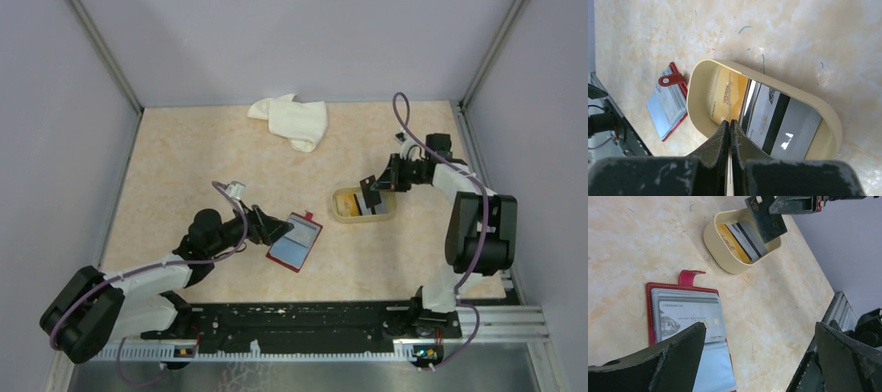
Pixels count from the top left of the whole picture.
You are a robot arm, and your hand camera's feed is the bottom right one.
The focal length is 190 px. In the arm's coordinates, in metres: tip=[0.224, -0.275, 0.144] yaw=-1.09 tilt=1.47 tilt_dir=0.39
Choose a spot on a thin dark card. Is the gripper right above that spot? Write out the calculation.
Thin dark card: at (766, 218)
Spot straight below the gripper: (686, 360)
Offset right in the picture ≈ 0.061 m
Offset up in the picture ≈ 0.253 m
Picture right, in the arm's axes = (cos(yaw), sin(yaw)) = (cos(-1.09), sin(-1.09)) = (0.462, -0.887)
Picture up, in the arm's axes = (-sin(yaw), cos(yaw)) = (0.887, 0.462)
Move = offset right · picture right + offset up · picture up = 0.061 · (0.462, -0.887) + 0.253 · (0.887, 0.462) = (0.253, 0.063) m
New position = tip + move = (0.224, -0.275) + (0.253, 0.063) = (0.477, -0.212) m
Length of the move = √(0.253² + 0.063²) = 0.261 m
Lined up (within 0.02 m)? 0.261 ≥ 0.02, so no
